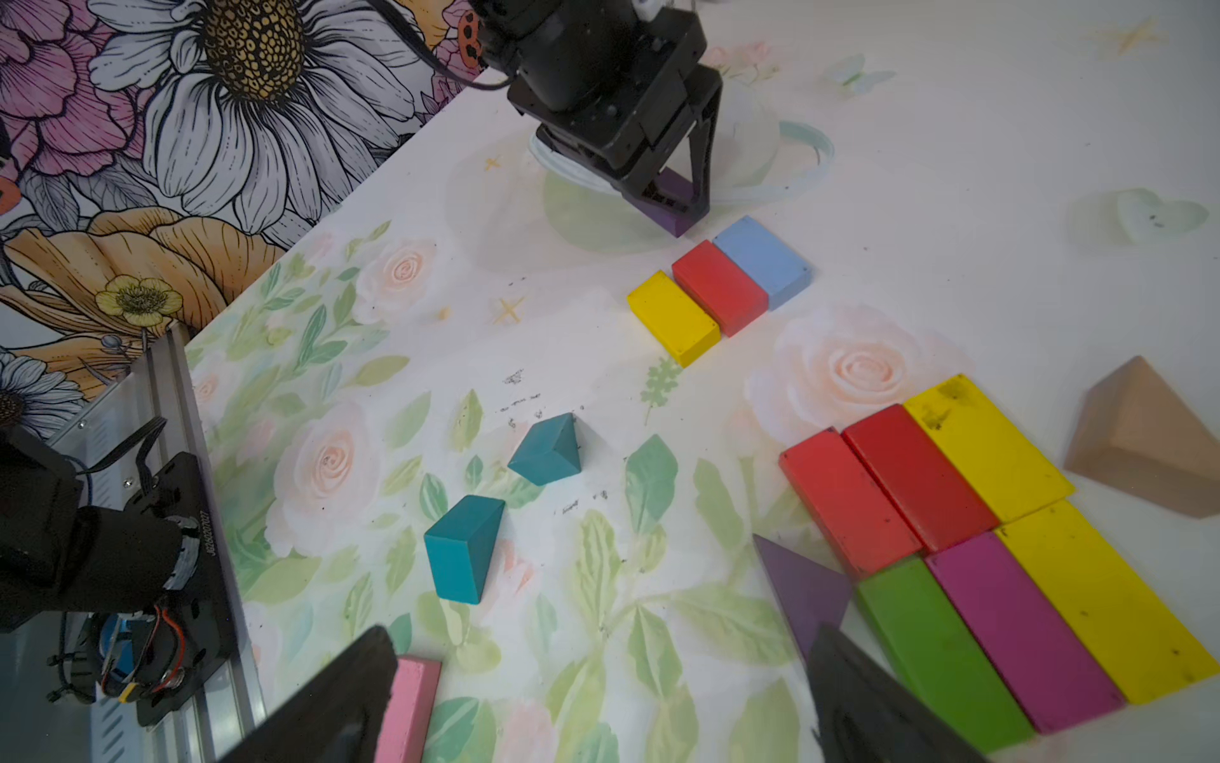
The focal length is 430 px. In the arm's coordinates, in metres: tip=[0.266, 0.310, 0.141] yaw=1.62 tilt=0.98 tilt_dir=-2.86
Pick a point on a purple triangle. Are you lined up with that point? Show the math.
Purple triangle: at (801, 591)
Going straight down, the gripper lands at: (688, 640)
Error right in the picture ~ 0.052 m
Error up in the picture ~ 0.017 m
Picture right, in the arm's axes = (cos(yaw), sin(yaw)) = (cos(1.62), sin(1.62)) = (-0.049, 0.999)
Picture up, in the arm's axes = (-sin(yaw), cos(yaw)) = (-0.999, -0.049)
Move = error right * picture right + error up * picture up = 0.052 * (-0.049, 0.999) + 0.017 * (-0.999, -0.049) = (-0.020, 0.051) m
New position = tip + move = (0.266, 0.310) + (-0.020, 0.051) = (0.246, 0.361) m
Length of the move = sqrt((-0.020)**2 + 0.051**2) = 0.055 m
Lined up (within 0.02 m)? 0.055 >= 0.02, so no
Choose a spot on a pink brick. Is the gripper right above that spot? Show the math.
Pink brick: at (413, 707)
Going straight down, the gripper lands at: (688, 640)
Error right in the picture ~ -0.142 m
Error up in the picture ~ -0.029 m
Picture right, in the arm's axes = (cos(yaw), sin(yaw)) = (cos(1.62), sin(1.62)) = (-0.049, 0.999)
Picture up, in the arm's axes = (-sin(yaw), cos(yaw)) = (-0.999, -0.049)
Move = error right * picture right + error up * picture up = -0.142 * (-0.049, 0.999) + (-0.029) * (-0.999, -0.049) = (0.036, -0.140) m
New position = tip + move = (0.266, 0.310) + (0.036, -0.140) = (0.302, 0.170) m
Length of the move = sqrt(0.036**2 + (-0.140)**2) = 0.145 m
Lined up (within 0.02 m)? 0.145 >= 0.02, so no
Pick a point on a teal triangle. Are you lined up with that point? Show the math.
Teal triangle: at (548, 453)
Going straight down, the gripper lands at: (688, 640)
Error right in the picture ~ -0.066 m
Error up in the picture ~ 0.086 m
Picture right, in the arm's axes = (cos(yaw), sin(yaw)) = (cos(1.62), sin(1.62)) = (-0.049, 0.999)
Picture up, in the arm's axes = (-sin(yaw), cos(yaw)) = (-0.999, -0.049)
Move = error right * picture right + error up * picture up = -0.066 * (-0.049, 0.999) + 0.086 * (-0.999, -0.049) = (-0.083, -0.070) m
New position = tip + move = (0.266, 0.310) + (-0.083, -0.070) = (0.183, 0.240) m
Length of the move = sqrt((-0.083)**2 + (-0.070)**2) = 0.109 m
Lined up (within 0.02 m)? 0.109 >= 0.02, so no
